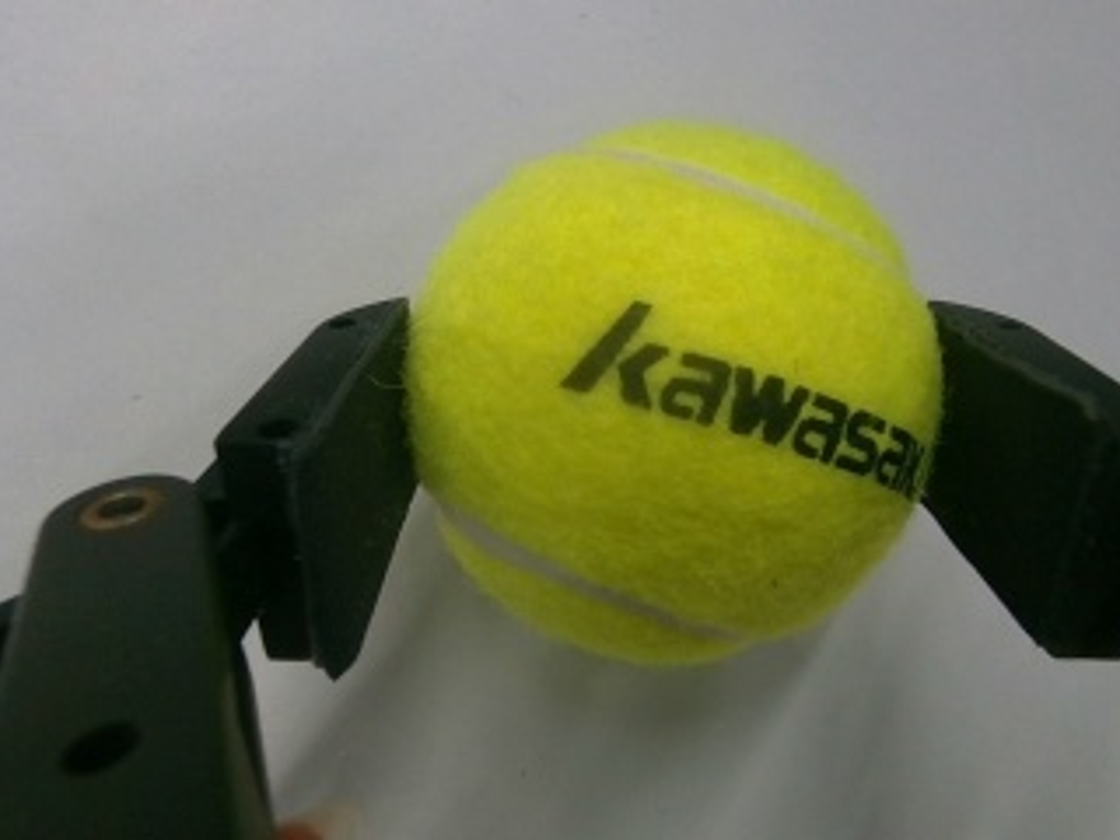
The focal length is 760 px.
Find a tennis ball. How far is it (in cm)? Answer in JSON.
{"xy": [673, 362], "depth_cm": 6.2}
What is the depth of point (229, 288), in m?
0.132
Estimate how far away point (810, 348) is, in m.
0.064
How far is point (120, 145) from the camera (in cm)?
14.1
